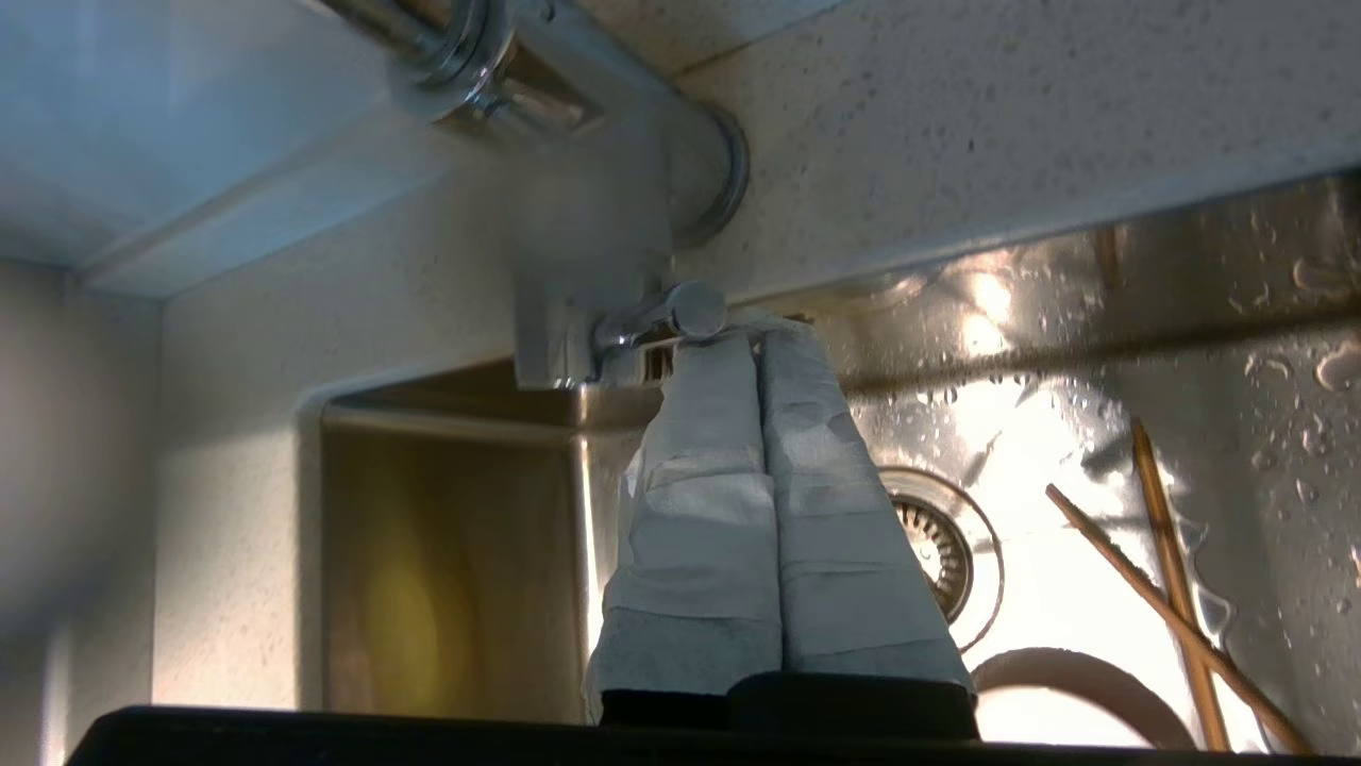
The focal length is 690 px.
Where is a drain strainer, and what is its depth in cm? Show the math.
Location: (952, 538)
Edge pixels: (921, 471), (991, 624)
Size in pixels = √((991 - 921)² + (624 - 471)²) = 168 px
Actual size ≈ 9.1 cm
Distance = focal length · actual size / size in pixels = 690 · 9.1 / 168 = 37.4 cm
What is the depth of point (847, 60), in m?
0.22
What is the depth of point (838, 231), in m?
0.22
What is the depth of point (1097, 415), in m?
0.36
